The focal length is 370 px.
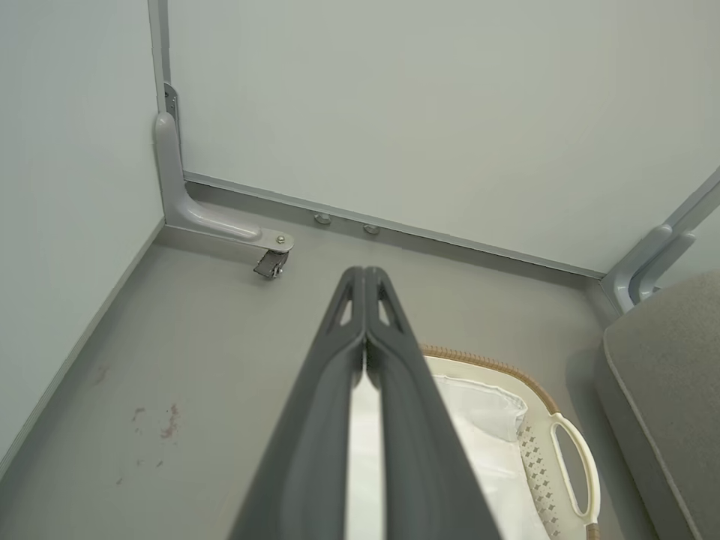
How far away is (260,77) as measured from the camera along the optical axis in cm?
54.9

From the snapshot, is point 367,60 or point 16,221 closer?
point 16,221

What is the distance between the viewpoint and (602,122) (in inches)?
23.10

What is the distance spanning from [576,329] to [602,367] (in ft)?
0.63

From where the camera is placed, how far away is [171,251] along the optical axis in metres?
0.64

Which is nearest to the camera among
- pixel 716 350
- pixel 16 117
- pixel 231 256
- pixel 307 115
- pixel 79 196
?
pixel 16 117

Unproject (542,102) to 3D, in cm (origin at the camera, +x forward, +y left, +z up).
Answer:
(56.8, -29.0, 26.5)

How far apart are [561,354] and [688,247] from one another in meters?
0.37

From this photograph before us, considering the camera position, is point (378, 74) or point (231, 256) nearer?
point (378, 74)

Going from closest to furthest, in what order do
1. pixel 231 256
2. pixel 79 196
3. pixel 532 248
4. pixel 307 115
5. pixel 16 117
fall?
pixel 16 117
pixel 79 196
pixel 307 115
pixel 231 256
pixel 532 248

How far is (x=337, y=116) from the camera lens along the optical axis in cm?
59.2

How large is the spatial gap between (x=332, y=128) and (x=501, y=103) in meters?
0.27

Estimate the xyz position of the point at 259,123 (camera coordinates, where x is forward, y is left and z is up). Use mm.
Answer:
(602, 165, 246)

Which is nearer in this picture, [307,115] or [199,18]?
[199,18]

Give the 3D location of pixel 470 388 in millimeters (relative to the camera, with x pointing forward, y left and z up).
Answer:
(494, -149, -157)

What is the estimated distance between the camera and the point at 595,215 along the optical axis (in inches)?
28.43

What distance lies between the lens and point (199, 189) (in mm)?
760

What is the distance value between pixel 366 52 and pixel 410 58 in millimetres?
66

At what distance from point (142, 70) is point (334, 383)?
0.49 metres

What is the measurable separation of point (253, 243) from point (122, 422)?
0.31m

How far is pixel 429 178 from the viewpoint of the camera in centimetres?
67.1

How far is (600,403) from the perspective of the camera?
67.2 cm

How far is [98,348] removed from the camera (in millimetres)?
500
